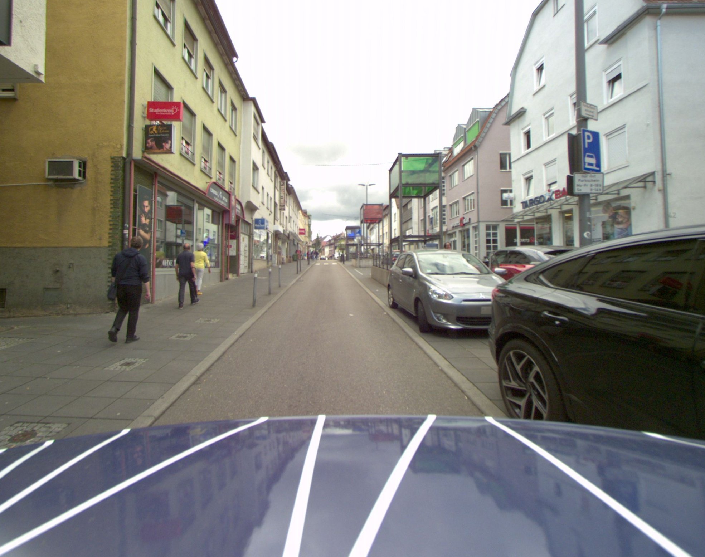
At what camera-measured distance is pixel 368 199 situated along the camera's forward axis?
109ft

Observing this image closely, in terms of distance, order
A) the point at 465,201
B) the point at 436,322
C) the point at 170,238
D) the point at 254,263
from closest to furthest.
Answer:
1. the point at 436,322
2. the point at 254,263
3. the point at 465,201
4. the point at 170,238

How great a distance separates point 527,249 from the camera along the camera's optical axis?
86.4ft

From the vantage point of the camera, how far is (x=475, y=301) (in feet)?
18.0

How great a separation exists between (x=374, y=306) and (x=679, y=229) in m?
12.3

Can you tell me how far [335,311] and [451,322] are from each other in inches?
160

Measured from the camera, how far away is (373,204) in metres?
28.8

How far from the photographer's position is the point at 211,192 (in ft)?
37.8

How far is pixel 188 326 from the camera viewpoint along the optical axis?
692 centimetres

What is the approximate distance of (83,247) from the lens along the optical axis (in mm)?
6682

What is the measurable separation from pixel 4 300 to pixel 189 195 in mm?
5344

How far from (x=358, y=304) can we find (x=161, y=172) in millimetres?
6494

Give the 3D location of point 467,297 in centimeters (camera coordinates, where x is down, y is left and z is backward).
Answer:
(29, -183, -554)

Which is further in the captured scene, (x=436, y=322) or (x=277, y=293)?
(x=277, y=293)

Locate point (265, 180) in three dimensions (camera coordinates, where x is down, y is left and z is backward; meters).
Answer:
(-7.37, 6.59, -23.42)

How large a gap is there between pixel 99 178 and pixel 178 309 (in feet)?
11.4

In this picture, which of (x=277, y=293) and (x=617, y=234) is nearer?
(x=277, y=293)

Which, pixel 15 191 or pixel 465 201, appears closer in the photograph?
pixel 15 191

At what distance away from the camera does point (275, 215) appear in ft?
92.4

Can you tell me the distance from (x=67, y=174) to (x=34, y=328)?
10.8 ft

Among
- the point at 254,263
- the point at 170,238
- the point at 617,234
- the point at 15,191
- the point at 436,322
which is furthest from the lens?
the point at 170,238

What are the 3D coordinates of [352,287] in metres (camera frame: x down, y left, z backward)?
(0.37, 0.07, -13.99)

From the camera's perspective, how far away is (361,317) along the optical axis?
805 centimetres
